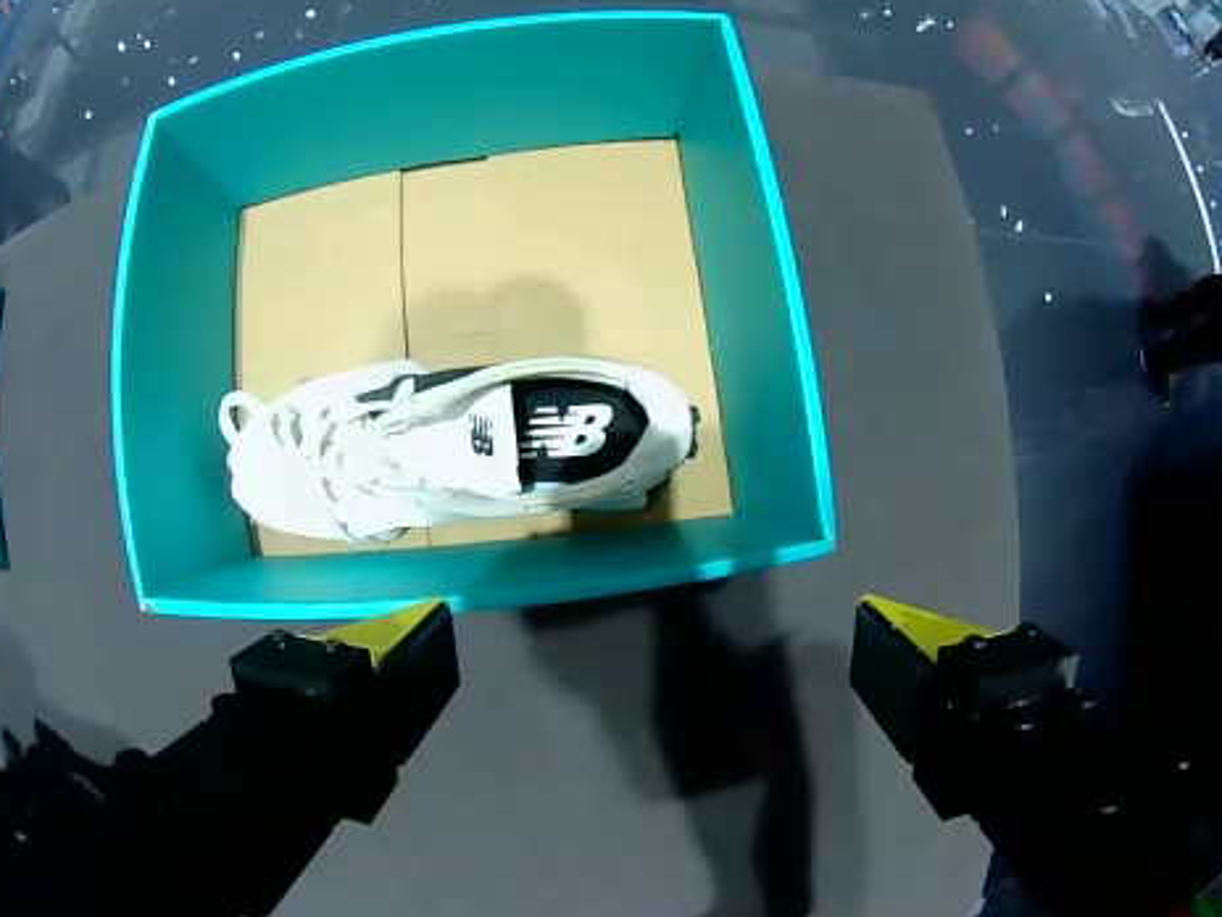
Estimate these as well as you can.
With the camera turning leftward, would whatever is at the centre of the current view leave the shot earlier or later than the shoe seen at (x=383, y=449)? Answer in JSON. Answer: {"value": "earlier"}
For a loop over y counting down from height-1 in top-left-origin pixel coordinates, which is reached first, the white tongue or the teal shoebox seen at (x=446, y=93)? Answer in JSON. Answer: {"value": "the white tongue"}
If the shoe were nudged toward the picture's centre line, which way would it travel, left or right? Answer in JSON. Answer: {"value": "right"}
